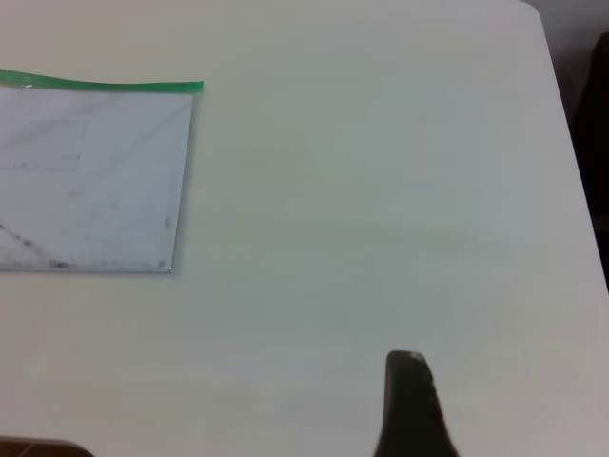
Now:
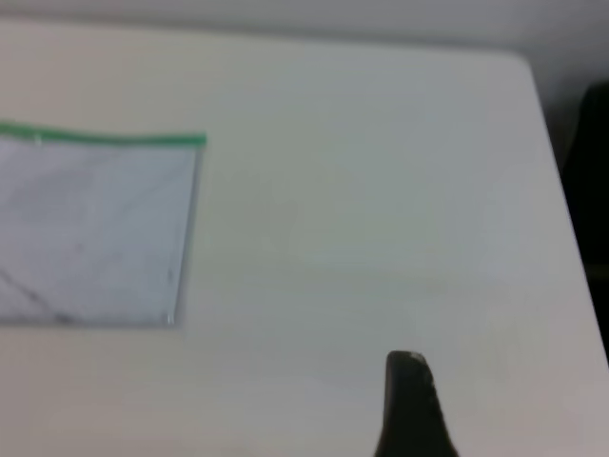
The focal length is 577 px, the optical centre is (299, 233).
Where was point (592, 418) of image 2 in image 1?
[592, 370]
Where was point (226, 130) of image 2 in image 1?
[224, 77]
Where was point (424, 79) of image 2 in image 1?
[431, 25]
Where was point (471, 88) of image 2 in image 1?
[479, 35]
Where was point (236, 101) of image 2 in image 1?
[235, 46]
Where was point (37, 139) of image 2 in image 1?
[29, 84]
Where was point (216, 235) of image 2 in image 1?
[213, 184]
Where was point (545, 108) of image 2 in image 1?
[555, 59]
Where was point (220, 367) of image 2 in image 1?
[217, 316]
